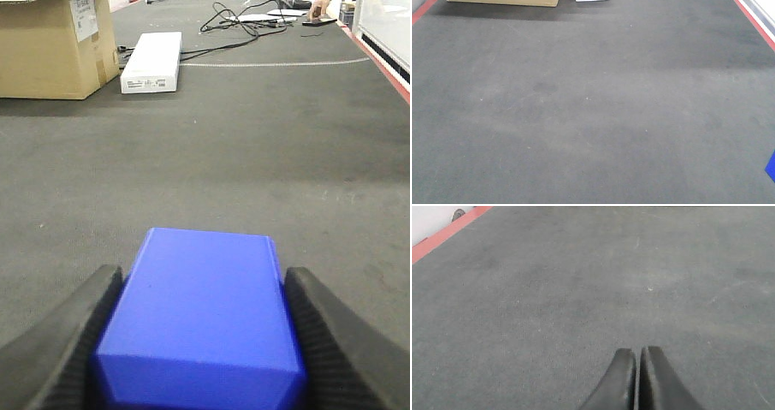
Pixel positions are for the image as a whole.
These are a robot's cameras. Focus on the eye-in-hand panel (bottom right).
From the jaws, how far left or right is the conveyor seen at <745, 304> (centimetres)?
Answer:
Right by 14.1 cm
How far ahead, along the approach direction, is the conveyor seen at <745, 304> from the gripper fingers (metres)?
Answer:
0.324 m
